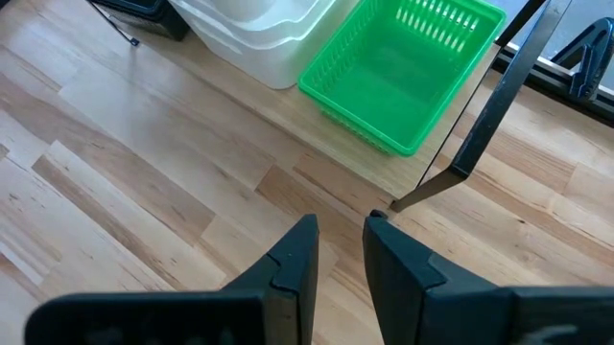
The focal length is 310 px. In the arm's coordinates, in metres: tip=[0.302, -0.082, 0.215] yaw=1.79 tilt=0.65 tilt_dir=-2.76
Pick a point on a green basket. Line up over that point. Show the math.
Green basket: at (398, 72)
Going straight down, the gripper lands at: (349, 250)
Offset right in the image ≈ 0.057 m
Offset up in the image ≈ 0.177 m
Image right, in the arm's axes = (cos(yaw), sin(yaw)) = (cos(1.79), sin(1.79)) = (-0.217, 0.976)
Image up, in the arm's axes = (-sin(yaw), cos(yaw)) = (-0.976, -0.217)
Move = offset right × image right + offset up × image up = 0.057 × (-0.217, 0.976) + 0.177 × (-0.976, -0.217) = (-0.185, 0.017) m
Target = tip + move = (0.302, -0.082) + (-0.185, 0.017) = (0.117, -0.065) m
Distance to move = √((-0.185)² + 0.017²) = 0.186 m
Lined up before the move (within 0.02 m)? 0.186 ≥ 0.02, so no
